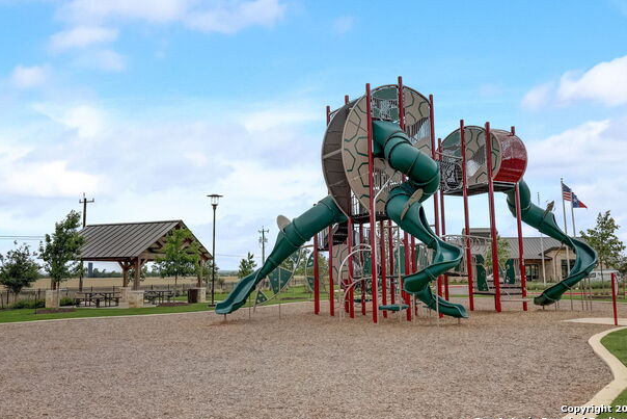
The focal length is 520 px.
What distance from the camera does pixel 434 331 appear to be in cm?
1445

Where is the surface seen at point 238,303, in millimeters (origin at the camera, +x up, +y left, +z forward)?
(-3390, 2730, 18799)

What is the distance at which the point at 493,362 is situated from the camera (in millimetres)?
9450

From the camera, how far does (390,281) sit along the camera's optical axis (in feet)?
65.9

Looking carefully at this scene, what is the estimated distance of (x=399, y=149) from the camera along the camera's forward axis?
16.4 metres

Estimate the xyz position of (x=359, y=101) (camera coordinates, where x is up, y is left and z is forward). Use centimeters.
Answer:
(365, -156, 1746)

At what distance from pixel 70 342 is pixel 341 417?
10359 millimetres

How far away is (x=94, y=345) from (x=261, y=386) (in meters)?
7.07

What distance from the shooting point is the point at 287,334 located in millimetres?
14808

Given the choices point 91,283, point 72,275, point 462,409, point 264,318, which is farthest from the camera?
point 91,283

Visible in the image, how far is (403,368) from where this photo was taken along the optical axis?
9162 millimetres

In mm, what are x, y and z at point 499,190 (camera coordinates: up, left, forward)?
(782, -7784, 21635)

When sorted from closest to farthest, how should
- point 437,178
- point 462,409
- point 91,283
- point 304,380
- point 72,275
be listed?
1. point 462,409
2. point 304,380
3. point 437,178
4. point 72,275
5. point 91,283

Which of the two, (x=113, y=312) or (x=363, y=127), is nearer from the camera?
(x=363, y=127)

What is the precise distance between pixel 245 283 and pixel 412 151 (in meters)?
8.07

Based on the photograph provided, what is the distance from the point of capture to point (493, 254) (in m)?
19.6

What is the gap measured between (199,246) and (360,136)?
863 inches

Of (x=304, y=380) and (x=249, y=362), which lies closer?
(x=304, y=380)

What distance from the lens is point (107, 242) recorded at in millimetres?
34247

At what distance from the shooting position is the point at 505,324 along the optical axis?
50.8 feet

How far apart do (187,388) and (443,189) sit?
51.6 feet

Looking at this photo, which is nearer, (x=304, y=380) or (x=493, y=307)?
(x=304, y=380)

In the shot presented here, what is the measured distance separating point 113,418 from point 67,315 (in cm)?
1816
